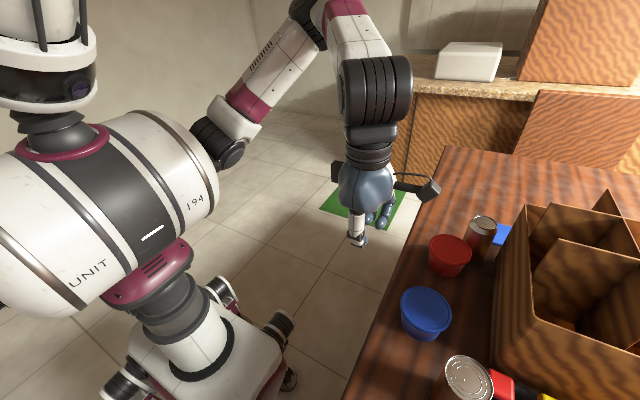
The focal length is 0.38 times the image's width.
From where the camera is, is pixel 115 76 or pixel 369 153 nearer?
pixel 369 153

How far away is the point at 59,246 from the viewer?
307 millimetres

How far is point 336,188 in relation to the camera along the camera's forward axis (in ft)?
7.965

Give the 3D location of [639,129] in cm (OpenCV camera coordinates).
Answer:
(159.7, -35.2, 128.6)

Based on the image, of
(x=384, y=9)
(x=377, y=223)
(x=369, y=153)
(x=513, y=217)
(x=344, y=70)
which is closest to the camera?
(x=344, y=70)

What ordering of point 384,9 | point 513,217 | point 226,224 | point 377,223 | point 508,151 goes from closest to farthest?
1. point 377,223
2. point 513,217
3. point 508,151
4. point 226,224
5. point 384,9

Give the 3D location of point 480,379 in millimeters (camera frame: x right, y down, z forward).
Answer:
(249, 279, 399)

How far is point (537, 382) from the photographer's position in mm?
471

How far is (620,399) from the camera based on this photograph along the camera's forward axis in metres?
0.400

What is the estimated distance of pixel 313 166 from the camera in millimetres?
2795

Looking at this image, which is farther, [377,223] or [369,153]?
[377,223]

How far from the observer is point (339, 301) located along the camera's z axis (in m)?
1.520

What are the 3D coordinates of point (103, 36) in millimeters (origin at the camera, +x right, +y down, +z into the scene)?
(-1960, -1480, 2330)

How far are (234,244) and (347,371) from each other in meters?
1.154

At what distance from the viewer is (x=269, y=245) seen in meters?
1.907

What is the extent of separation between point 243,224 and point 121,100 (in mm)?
1871

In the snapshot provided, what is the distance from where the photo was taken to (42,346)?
140.6cm

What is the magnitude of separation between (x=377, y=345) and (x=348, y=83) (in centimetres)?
54.3

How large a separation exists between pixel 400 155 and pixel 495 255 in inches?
60.86

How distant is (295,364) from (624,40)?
7.977 feet

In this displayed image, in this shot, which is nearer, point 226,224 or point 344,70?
point 344,70

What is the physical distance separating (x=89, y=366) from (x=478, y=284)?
1.824 m

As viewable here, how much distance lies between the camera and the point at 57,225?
12.07 inches
